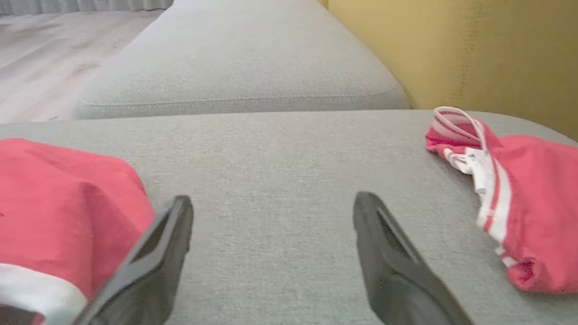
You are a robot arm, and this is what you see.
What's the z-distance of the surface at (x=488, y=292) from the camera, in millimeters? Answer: Its depth is about 225 mm.
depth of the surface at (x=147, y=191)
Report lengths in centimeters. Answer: 29.3 cm from the camera.
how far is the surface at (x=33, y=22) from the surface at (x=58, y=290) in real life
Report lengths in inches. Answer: About 148.6 in.
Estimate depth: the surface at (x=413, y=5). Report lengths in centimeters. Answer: Roughly 70.9 cm.
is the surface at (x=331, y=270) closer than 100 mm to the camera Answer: No
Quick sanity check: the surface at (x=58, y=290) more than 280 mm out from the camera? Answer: No
